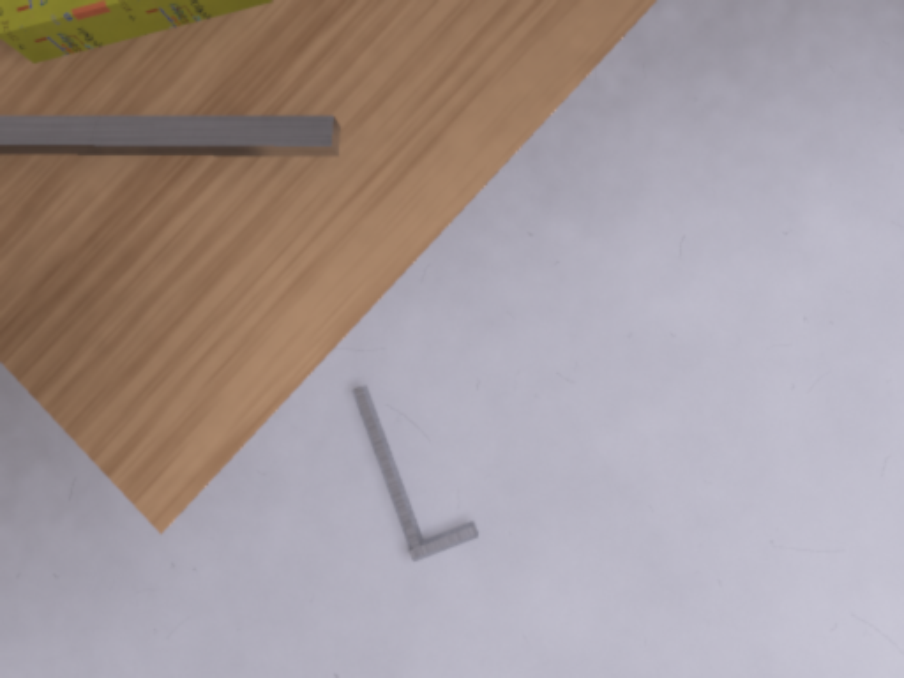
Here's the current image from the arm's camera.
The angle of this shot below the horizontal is 80 deg.
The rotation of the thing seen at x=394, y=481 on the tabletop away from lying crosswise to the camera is 69 deg.
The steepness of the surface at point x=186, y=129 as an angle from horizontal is 0 deg.
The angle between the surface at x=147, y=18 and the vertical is 0 deg.
